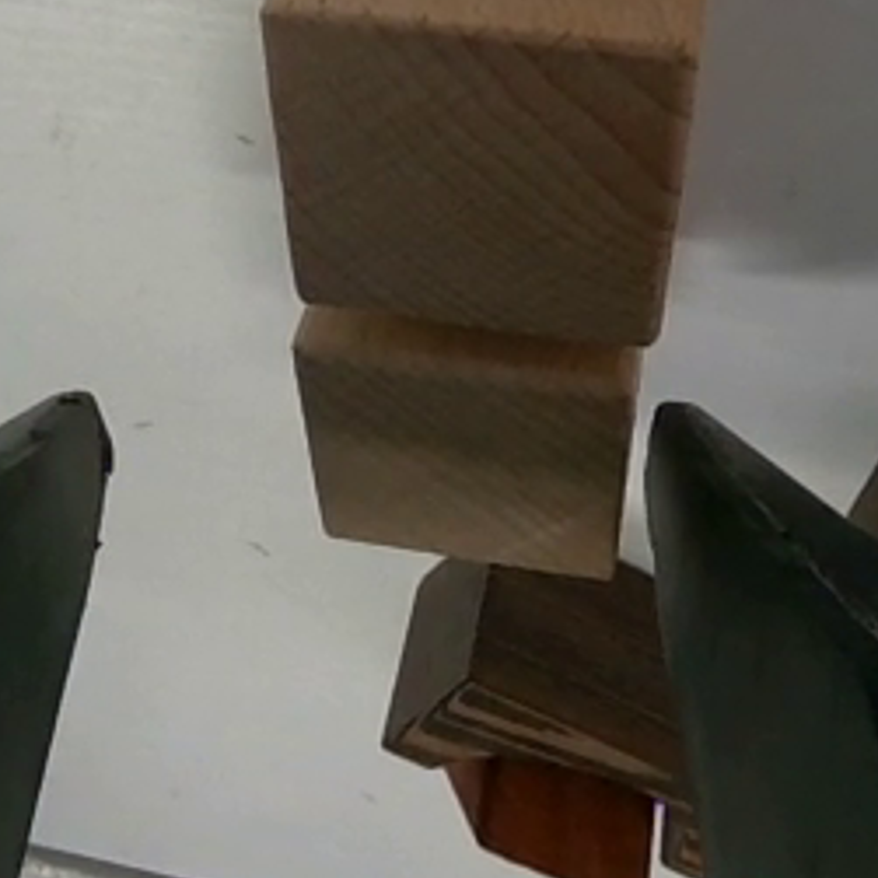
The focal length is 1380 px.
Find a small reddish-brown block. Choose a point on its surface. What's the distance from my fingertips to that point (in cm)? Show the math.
Where the fingertips would meet: pixel (370, 430), depth ≈ 14.9 cm
Small reddish-brown block: pixel (575, 827), depth ≈ 20.1 cm
Forward = object depth - fingertip depth = 20.1 - 14.9 = 5.2 cm
Right of the fingertips ≈ 2.8 cm
Down from the fingertips ≈ 6.5 cm
Distance = sqrt(forward^2 + right^2 + down^2) = sqrt(5.2^2 + 2.8^2 + 6.5^2) = 8.8 cm
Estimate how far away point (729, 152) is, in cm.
15.1
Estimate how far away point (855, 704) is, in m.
0.078
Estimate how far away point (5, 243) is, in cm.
18.7
